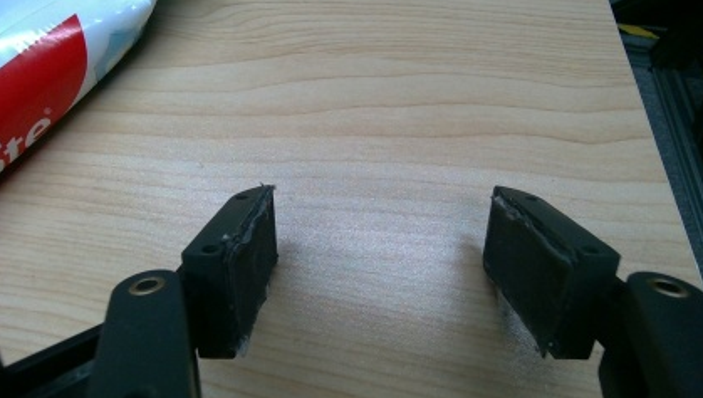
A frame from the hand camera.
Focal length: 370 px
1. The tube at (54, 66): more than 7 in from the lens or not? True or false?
False.
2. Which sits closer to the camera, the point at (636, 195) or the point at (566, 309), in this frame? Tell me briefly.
The point at (566, 309), by the look of it.
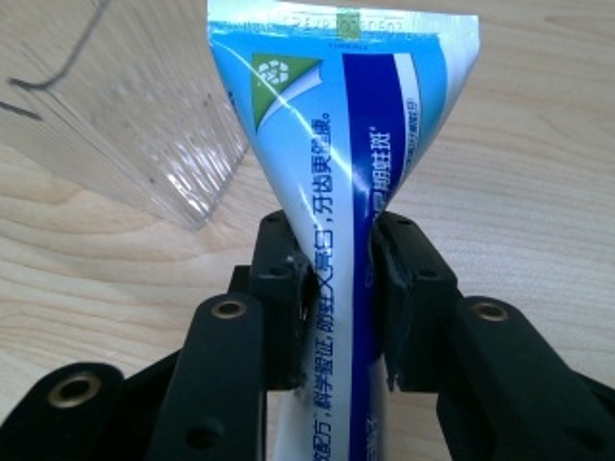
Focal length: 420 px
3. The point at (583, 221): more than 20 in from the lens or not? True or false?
False.
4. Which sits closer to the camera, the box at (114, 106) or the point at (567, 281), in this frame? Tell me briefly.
The box at (114, 106), by the look of it.
